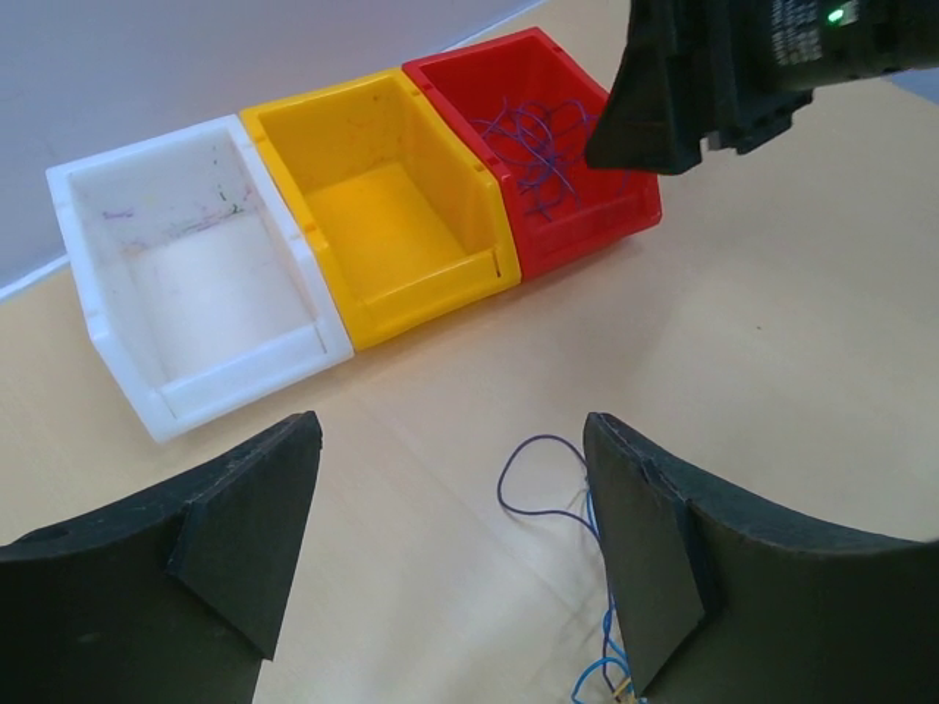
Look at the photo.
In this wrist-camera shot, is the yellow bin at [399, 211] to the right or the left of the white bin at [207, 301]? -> right
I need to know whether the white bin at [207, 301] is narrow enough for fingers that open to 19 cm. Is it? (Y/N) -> Y.
